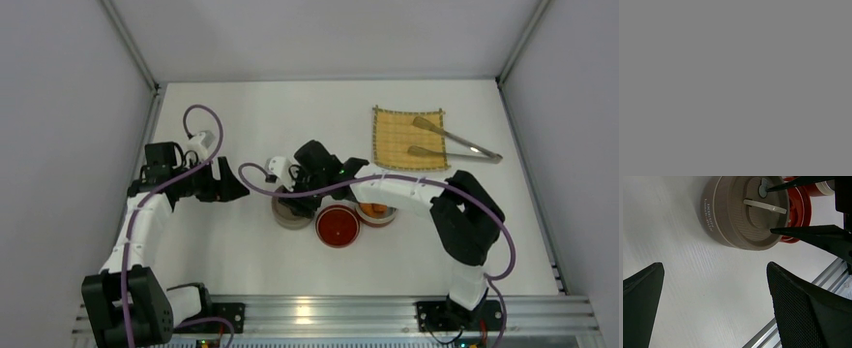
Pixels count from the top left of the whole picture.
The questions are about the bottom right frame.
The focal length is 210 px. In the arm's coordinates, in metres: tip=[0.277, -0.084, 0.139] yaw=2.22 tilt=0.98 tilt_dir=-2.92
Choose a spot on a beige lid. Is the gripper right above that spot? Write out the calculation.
Beige lid: at (745, 206)
Spot straight below the gripper: (661, 255)
Gap right in the picture ≈ 0.087 m
Gap up in the picture ≈ 0.061 m
Picture right, in the arm's axes = (cos(yaw), sin(yaw)) = (cos(2.22), sin(2.22)) = (-0.605, 0.797)
Picture up, in the arm's axes = (-sin(yaw), cos(yaw)) = (-0.797, -0.605)
Move = gap right × picture right + gap up × picture up = 0.087 × (-0.605, 0.797) + 0.061 × (-0.797, -0.605) = (-0.101, 0.032) m
Target = tip + move = (0.277, -0.084) + (-0.101, 0.032) = (0.176, -0.052) m
Length of the move = √((-0.101)² + 0.032²) = 0.106 m
Lined up (within 0.02 m)? 0.106 ≥ 0.02, so no
